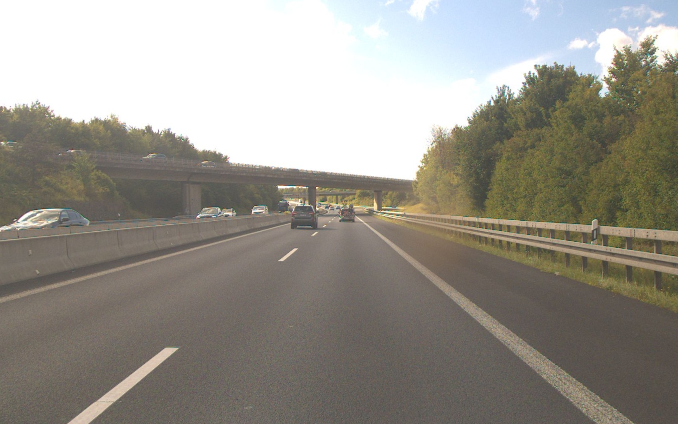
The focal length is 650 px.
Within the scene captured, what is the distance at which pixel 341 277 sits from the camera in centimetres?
1491

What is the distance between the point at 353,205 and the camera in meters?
74.3

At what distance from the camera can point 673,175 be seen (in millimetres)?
17839

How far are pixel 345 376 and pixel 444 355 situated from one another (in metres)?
1.37

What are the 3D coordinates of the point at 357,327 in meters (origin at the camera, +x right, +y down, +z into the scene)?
(0.25, 1.45, 8.62)

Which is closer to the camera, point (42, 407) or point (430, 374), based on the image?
point (42, 407)

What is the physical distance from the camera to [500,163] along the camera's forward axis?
131ft

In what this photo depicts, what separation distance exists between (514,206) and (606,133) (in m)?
11.3

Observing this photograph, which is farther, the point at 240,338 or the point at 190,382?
the point at 240,338

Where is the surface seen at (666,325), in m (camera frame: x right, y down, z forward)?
(4.46, 1.48, 8.74)

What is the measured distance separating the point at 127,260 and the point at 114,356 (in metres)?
12.3

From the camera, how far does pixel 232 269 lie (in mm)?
16520

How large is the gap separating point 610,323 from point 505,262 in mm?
10219

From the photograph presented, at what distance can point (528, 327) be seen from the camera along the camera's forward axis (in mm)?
8622

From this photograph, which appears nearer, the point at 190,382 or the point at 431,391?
the point at 431,391

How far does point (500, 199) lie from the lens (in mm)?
39694

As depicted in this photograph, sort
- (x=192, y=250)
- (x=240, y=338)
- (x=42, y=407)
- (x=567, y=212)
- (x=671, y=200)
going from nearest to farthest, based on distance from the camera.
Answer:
(x=42, y=407)
(x=240, y=338)
(x=671, y=200)
(x=192, y=250)
(x=567, y=212)

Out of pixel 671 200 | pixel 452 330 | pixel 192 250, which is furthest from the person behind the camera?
pixel 192 250

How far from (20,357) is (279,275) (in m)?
8.69

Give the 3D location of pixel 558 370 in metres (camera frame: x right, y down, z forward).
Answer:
(2.12, 1.46, 6.24)

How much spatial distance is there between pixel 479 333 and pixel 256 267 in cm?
963

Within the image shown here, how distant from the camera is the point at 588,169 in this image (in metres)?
25.2

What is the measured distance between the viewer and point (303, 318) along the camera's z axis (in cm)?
926
